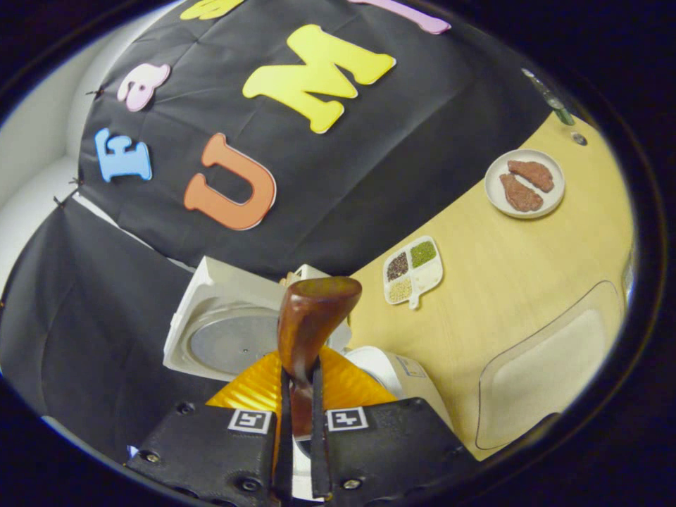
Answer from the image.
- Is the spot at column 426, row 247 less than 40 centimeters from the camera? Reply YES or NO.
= NO
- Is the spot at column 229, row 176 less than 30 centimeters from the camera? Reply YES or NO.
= NO
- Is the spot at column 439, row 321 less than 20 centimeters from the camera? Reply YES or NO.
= NO
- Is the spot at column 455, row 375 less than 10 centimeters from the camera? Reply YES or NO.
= NO
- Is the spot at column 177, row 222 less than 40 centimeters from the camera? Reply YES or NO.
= NO
